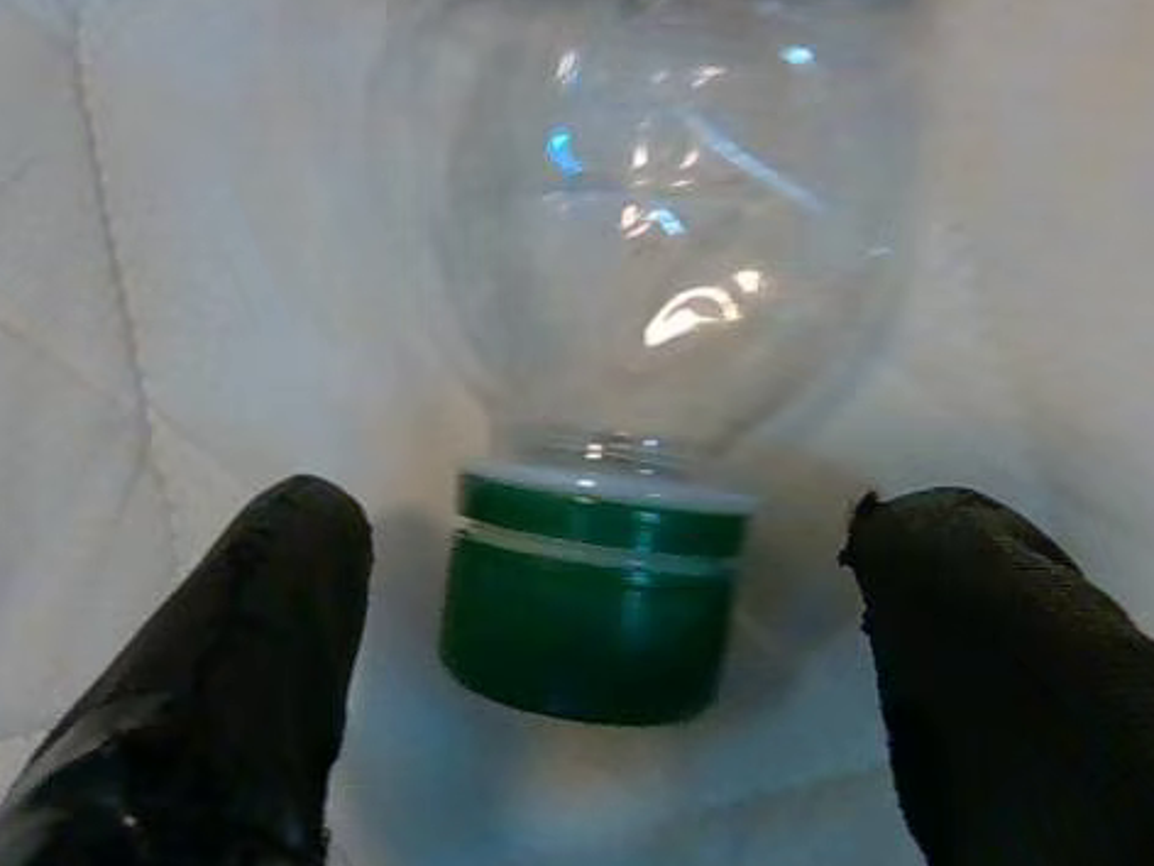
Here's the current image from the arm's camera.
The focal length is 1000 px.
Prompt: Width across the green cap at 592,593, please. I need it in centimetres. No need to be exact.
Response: 3 centimetres.

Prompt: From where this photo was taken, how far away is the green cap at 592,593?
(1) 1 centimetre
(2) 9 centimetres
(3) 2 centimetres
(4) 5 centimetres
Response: (2)

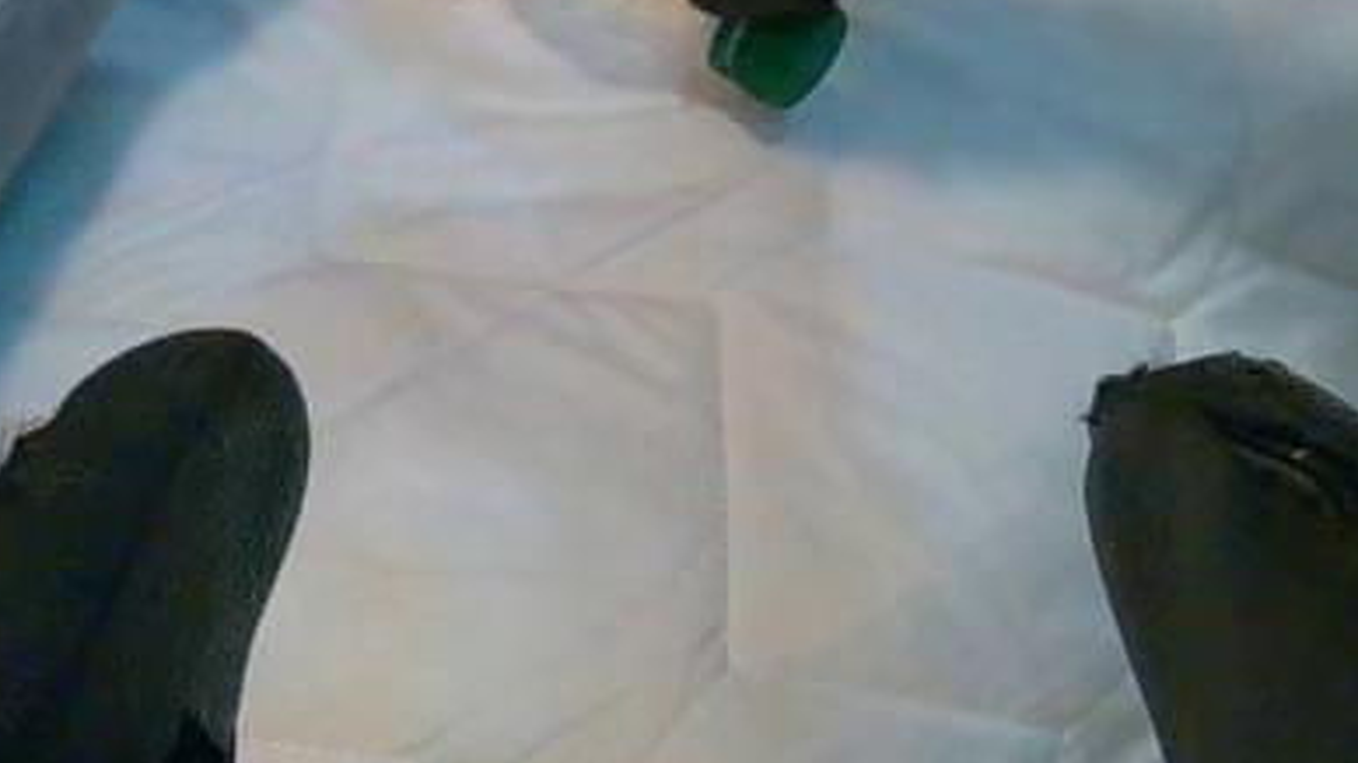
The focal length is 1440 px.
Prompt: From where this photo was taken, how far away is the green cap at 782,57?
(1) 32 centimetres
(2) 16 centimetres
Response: (1)

